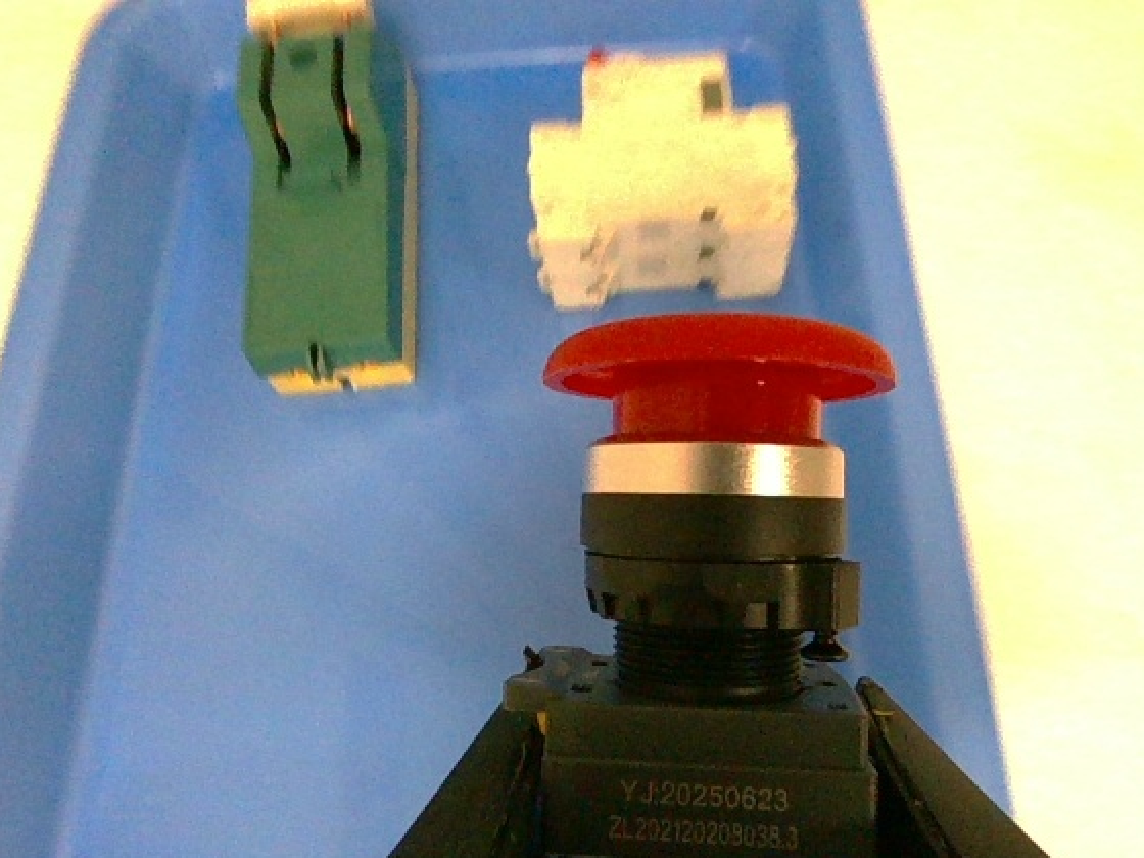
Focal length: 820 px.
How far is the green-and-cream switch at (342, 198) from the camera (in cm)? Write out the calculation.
True size ≈ 4.9 cm
Edges: (252, 198), (415, 198)
Size in pixels = 415 − 252 = 163 px
Distance from the camera = focal length × true size ÷ size in pixels = 820 × 4.9 ÷ 163 = 24.7 cm
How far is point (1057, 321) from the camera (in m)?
0.252
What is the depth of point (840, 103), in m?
0.246
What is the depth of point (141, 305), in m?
0.262
